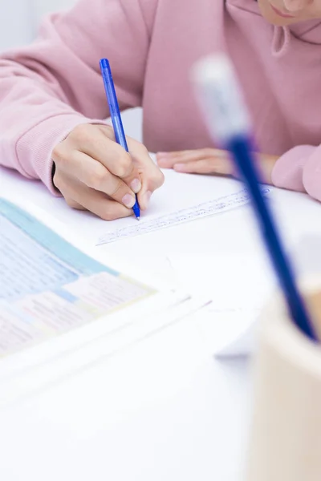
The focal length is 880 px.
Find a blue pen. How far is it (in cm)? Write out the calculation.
Pixel: (239, 147)
Edge pixels: (208, 60), (314, 339)
Size in pixels = sqrt((314 - 208)^2 + (339 - 60)^2) = 298 px
Real size ≈ 11.5 cm
Depth = focal length * real size / size in pixels = 880 * 11.5 / 298 = 34.0 cm
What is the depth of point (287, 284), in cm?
35.3
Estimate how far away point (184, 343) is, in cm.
50.0
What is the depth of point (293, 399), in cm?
35.0
